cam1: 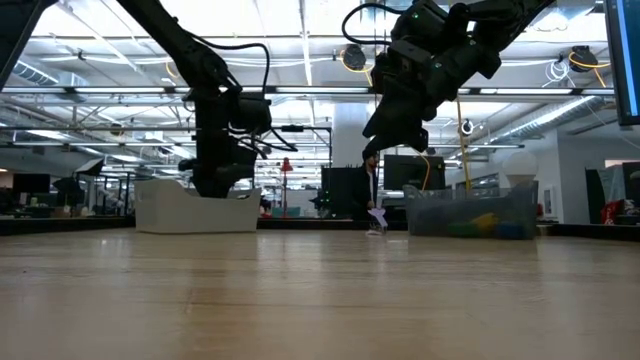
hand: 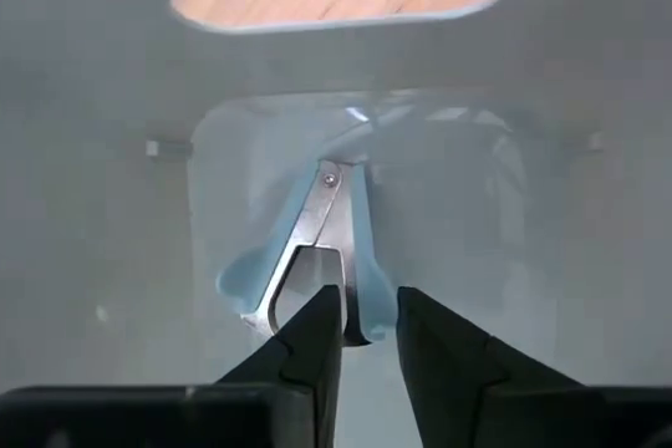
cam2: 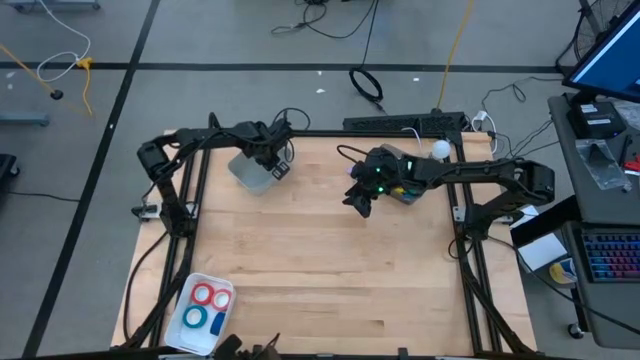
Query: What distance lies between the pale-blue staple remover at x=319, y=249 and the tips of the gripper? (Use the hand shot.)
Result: 2 cm.
